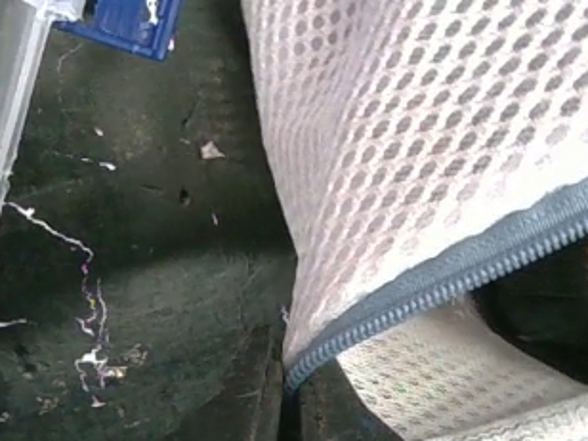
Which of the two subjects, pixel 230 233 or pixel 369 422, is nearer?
pixel 369 422

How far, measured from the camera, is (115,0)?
164mm

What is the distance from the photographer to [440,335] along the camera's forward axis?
0.553ft

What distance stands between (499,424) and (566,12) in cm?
7.7

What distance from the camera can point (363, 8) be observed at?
0.142 m

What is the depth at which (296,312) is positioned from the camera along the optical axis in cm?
12.2

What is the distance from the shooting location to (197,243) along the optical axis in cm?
21.3

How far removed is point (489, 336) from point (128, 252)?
3.57 inches

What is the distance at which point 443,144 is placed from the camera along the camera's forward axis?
114 millimetres

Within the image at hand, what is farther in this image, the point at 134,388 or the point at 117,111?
the point at 134,388

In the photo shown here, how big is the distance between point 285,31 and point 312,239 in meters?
0.056

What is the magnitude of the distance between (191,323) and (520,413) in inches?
3.75

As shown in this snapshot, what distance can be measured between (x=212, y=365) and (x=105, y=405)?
0.030m

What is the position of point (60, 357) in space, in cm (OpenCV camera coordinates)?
(-5.9, 3.5, 20.7)

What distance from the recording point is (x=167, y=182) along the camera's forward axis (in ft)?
0.673

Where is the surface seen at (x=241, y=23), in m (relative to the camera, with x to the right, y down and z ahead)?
(-0.013, -0.047, 0.201)

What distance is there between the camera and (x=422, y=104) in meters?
0.118

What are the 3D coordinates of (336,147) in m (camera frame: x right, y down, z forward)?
(0.007, -0.011, 0.126)

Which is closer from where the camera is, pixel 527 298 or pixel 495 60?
pixel 495 60

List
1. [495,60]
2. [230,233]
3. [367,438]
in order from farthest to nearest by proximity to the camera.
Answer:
[230,233] → [495,60] → [367,438]

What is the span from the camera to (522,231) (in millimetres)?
105

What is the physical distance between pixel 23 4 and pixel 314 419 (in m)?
0.096

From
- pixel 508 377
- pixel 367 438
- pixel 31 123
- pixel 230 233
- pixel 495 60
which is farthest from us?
pixel 230 233
